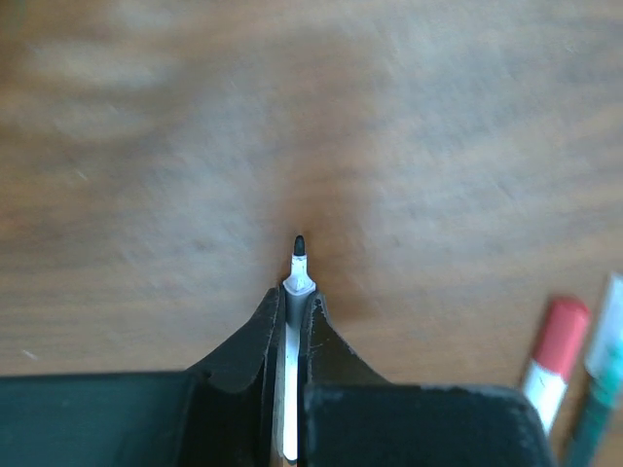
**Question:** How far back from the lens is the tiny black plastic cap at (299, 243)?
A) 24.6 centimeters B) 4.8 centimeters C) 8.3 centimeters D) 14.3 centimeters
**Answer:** D) 14.3 centimeters

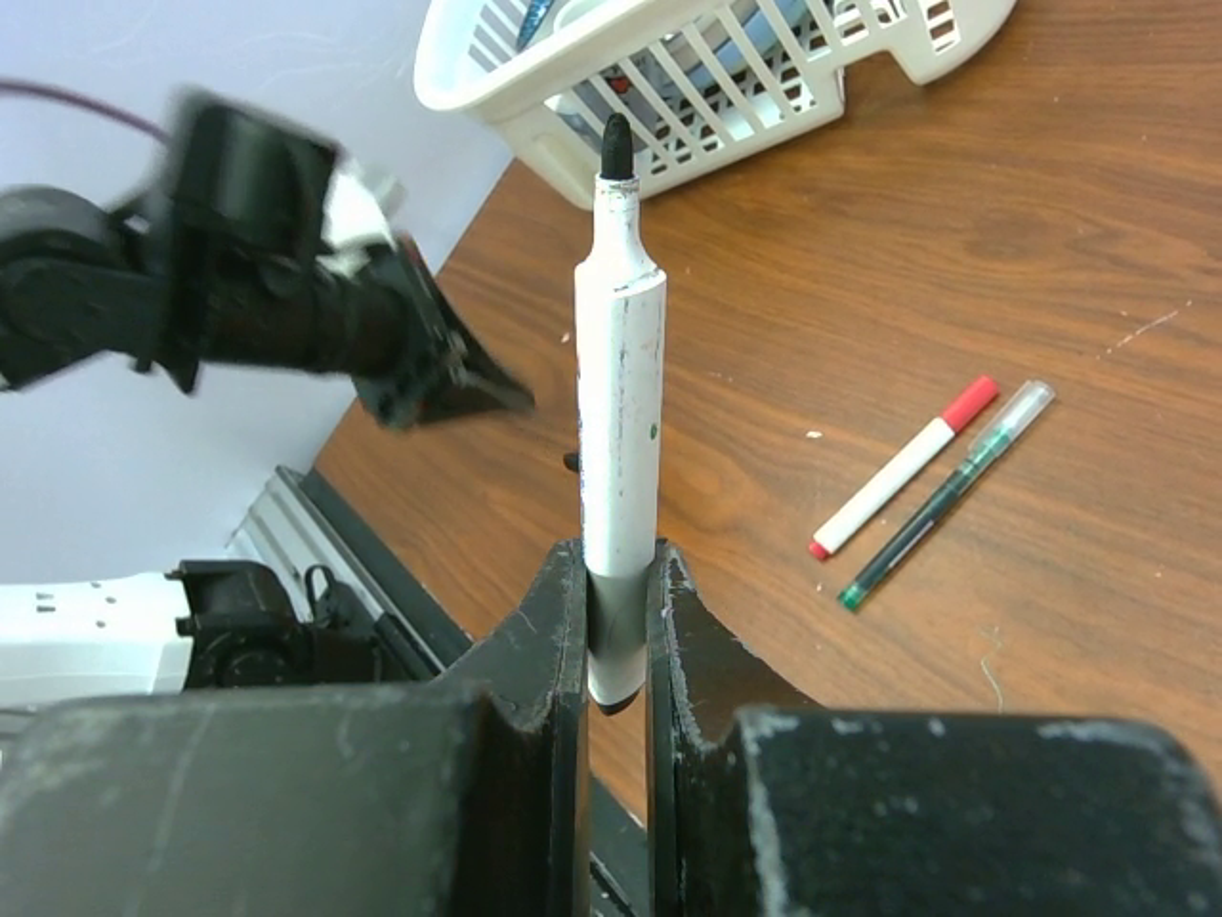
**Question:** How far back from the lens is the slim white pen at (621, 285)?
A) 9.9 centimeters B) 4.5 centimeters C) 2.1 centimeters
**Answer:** A) 9.9 centimeters

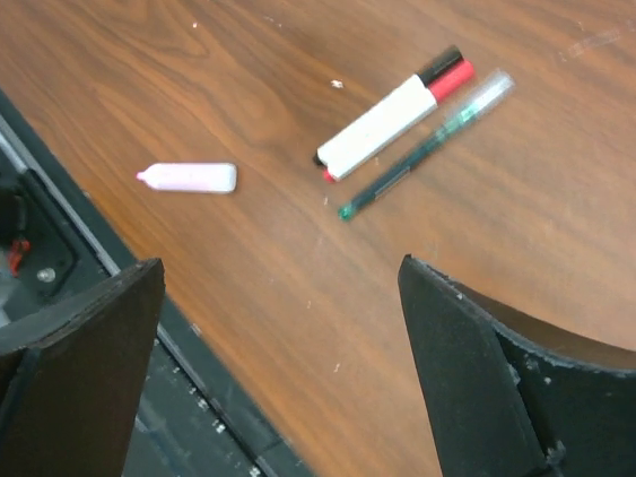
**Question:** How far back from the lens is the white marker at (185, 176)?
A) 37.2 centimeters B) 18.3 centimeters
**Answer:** A) 37.2 centimeters

